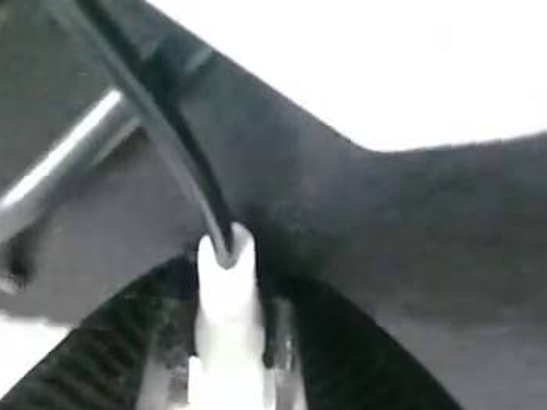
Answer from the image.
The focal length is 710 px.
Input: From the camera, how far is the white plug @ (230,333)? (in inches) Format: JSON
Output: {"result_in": 4.6}
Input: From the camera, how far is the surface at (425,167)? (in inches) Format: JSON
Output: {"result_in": 3.1}
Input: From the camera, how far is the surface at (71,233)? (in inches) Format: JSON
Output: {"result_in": 5.1}
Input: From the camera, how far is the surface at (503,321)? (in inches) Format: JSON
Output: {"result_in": 4.2}
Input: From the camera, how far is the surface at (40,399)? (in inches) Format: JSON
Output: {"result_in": 3.7}
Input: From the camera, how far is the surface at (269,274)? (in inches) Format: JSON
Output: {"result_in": 4.7}
